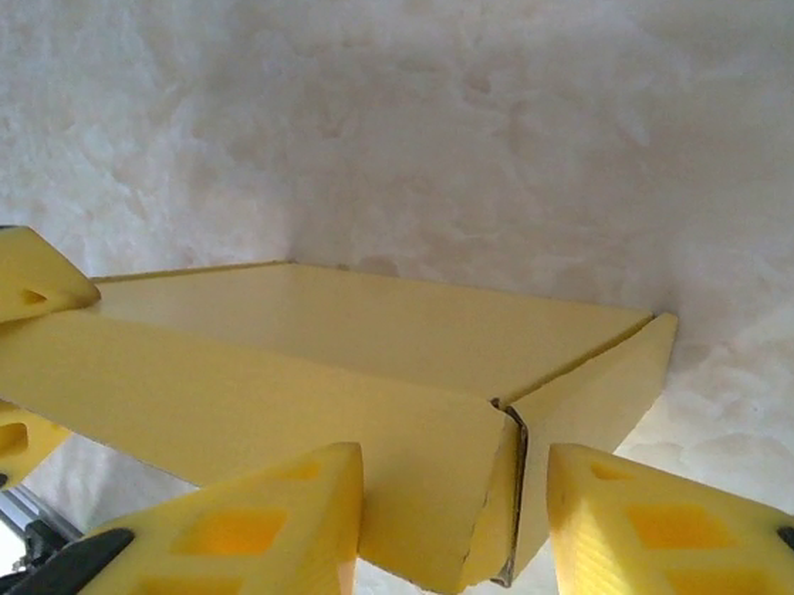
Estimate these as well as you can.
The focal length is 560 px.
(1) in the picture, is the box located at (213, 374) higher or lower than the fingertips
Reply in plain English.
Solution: The box located at (213, 374) is higher in the picture.
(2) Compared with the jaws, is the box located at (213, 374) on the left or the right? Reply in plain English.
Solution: Left, I think.
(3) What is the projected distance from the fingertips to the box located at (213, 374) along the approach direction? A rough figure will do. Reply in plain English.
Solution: Looks like 4 cm.
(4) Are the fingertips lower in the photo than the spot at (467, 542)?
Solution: No.
